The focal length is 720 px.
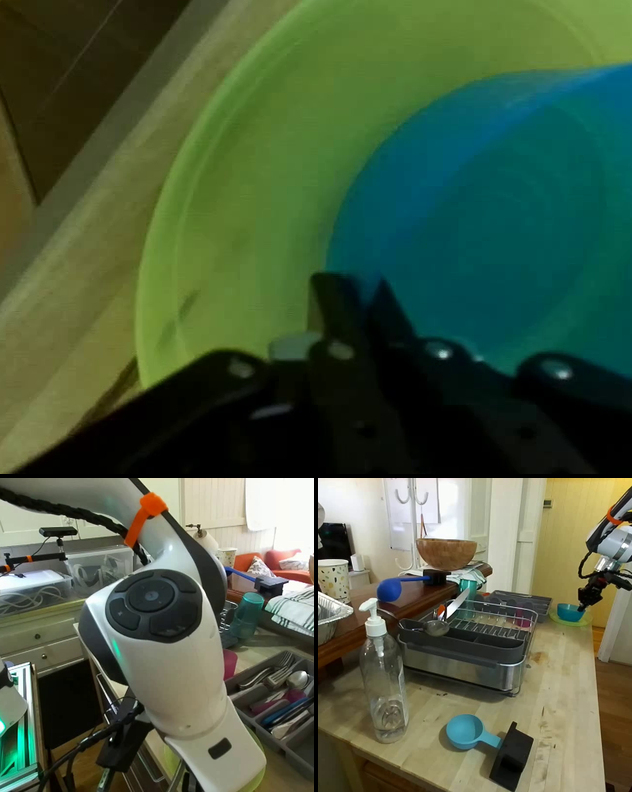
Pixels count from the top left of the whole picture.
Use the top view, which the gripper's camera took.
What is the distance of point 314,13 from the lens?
0.529 ft

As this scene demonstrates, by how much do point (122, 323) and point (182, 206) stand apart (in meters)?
0.038

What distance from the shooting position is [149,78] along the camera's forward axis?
0.177 metres

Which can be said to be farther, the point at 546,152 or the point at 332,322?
the point at 546,152

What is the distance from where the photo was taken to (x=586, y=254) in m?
0.221

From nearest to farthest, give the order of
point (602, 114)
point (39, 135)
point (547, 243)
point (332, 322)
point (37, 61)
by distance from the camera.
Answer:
point (332, 322) → point (602, 114) → point (547, 243) → point (39, 135) → point (37, 61)

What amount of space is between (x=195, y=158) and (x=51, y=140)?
0.186 meters

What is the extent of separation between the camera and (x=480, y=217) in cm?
20.8

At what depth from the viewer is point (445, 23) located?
0.637ft

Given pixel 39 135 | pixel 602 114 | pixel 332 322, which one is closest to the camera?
pixel 332 322

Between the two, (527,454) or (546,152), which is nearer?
(527,454)

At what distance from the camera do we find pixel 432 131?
0.599 ft

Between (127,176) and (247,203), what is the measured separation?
0.109 ft

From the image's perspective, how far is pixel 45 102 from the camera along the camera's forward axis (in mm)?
363

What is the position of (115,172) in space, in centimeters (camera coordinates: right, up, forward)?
(-4.8, 1.6, 16.8)

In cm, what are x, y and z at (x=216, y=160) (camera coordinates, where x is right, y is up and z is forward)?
(-2.5, 1.9, 17.8)

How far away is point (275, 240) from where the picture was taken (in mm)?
196

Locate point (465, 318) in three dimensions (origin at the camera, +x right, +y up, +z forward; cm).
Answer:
(4.3, -2.4, 22.0)

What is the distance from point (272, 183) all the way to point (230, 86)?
0.041 meters

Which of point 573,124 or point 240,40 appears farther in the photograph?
point 573,124

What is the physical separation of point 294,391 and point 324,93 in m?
0.089

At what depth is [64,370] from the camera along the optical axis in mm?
181

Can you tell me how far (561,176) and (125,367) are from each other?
0.131 metres
